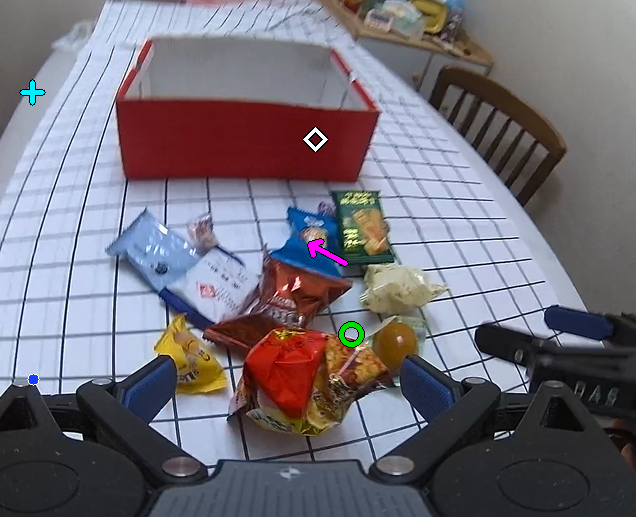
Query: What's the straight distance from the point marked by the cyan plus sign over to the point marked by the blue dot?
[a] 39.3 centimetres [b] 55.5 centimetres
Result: b
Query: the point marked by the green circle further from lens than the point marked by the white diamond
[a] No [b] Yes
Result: a
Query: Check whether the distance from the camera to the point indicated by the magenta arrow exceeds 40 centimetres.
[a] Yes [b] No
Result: b
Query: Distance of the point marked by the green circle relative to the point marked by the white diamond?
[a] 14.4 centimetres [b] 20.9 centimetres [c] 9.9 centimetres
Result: b
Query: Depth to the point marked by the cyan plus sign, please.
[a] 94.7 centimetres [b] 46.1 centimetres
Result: b
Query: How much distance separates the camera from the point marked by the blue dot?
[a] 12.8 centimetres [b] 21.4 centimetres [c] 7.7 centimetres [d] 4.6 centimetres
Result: b
